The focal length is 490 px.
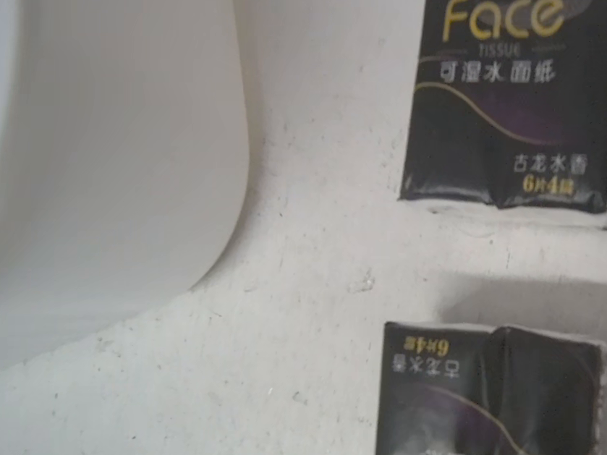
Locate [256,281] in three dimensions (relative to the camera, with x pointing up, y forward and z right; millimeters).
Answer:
(-15, 153, -12)

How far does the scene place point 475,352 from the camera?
7.7 centimetres

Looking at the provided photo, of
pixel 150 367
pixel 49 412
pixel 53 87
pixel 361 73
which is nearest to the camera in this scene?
pixel 53 87

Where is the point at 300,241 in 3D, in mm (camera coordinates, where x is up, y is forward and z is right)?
(-4, 144, 1)

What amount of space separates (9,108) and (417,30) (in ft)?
0.28

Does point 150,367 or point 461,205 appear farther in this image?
point 150,367

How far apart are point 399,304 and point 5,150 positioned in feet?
0.25

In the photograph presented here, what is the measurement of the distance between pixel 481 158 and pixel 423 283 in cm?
3.7

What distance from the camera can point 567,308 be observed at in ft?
0.31

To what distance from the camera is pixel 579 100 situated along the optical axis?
0.263 ft

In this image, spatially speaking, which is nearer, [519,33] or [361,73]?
[519,33]

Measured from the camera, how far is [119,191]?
0.12 m

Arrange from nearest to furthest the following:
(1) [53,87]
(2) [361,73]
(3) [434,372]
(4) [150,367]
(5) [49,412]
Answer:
(3) [434,372]
(1) [53,87]
(2) [361,73]
(4) [150,367]
(5) [49,412]

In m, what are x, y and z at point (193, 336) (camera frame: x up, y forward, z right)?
(-0.032, 0.166, -0.031)

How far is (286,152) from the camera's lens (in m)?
0.15

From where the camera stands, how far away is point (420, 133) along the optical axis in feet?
0.34

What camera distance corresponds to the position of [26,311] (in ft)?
0.42

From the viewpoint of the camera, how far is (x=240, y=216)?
0.16 metres

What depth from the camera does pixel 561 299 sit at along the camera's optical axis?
9.5cm

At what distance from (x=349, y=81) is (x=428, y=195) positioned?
0.05 m

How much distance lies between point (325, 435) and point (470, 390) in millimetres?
63

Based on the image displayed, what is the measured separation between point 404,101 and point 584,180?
0.06 meters
